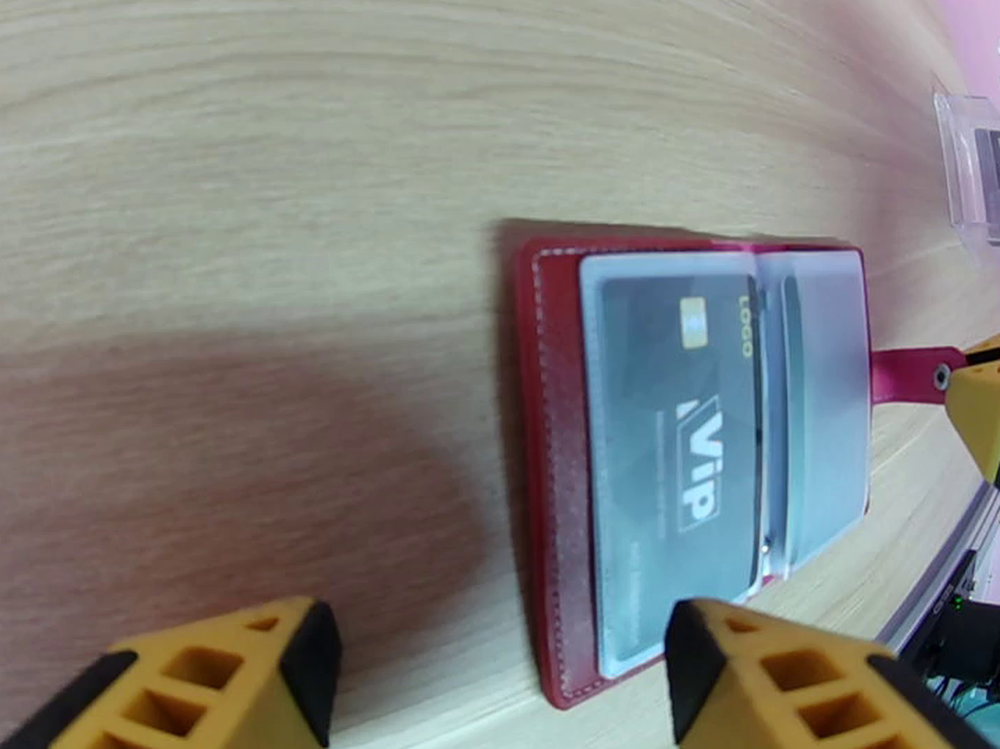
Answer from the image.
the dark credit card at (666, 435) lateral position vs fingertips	Right: 1.4 inches.
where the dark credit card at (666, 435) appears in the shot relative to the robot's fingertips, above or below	Above.
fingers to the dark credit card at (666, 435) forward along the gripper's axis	1.6 inches.
